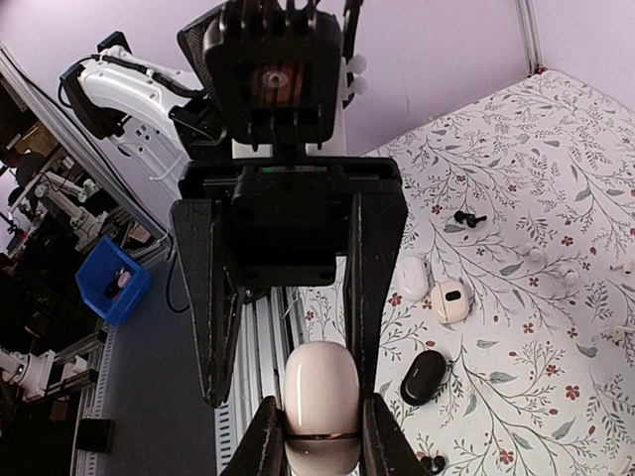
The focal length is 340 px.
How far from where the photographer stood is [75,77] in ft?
0.948

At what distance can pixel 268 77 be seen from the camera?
91 millimetres

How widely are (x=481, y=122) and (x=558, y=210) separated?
268mm

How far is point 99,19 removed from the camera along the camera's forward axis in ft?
1.506

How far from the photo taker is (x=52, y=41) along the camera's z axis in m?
0.451

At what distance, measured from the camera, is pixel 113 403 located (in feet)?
1.804

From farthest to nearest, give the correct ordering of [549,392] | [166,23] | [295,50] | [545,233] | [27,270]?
[27,270], [166,23], [545,233], [549,392], [295,50]

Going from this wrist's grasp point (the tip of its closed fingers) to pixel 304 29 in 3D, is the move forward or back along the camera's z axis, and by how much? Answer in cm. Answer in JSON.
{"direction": "back", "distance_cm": 1.8}

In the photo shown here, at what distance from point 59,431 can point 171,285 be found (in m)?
0.523

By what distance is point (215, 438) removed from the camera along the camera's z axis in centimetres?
41.2

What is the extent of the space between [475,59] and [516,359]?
2.112 ft

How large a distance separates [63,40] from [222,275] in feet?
2.293

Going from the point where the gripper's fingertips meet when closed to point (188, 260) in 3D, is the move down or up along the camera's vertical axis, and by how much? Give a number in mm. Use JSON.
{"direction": "up", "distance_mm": 43}

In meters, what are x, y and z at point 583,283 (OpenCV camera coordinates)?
(0.320, 0.056, 0.319)

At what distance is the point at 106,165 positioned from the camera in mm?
661

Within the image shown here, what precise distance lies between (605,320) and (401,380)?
0.254 metres

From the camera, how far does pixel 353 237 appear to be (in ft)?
0.440

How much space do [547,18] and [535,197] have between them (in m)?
0.463

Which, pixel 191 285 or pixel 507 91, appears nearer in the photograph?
pixel 191 285

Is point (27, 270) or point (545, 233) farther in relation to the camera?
point (27, 270)

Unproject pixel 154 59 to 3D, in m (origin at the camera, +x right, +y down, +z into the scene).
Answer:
(-0.318, -0.341, 0.540)

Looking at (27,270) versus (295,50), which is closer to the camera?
(295,50)

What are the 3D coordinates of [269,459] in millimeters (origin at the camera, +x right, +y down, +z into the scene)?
(-11, 51, 66)

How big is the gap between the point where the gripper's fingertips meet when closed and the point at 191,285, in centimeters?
6.6

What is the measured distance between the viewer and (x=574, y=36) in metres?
0.466

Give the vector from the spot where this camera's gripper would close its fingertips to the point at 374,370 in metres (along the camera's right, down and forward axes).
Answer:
(0.018, -0.005, 0.020)

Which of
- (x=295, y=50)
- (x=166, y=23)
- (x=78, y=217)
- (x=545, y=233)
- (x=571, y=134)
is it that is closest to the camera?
(x=295, y=50)
